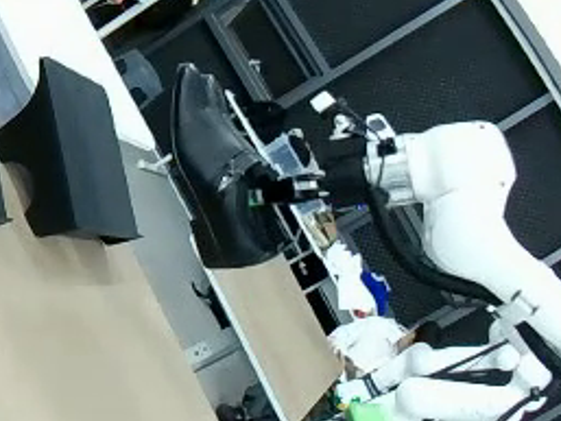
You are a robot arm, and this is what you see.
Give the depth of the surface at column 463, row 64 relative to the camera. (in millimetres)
4511 millimetres.
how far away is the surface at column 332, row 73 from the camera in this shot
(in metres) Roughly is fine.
Maybe 4.75 metres.
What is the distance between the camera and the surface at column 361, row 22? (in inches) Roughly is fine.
Estimated at 185 inches.
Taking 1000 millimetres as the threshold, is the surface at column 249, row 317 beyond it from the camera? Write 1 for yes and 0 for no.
1
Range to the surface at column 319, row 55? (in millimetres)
I'd say 4770 millimetres.
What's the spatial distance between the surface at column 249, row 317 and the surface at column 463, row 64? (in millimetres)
Roughly 2829 millimetres in a straight line.
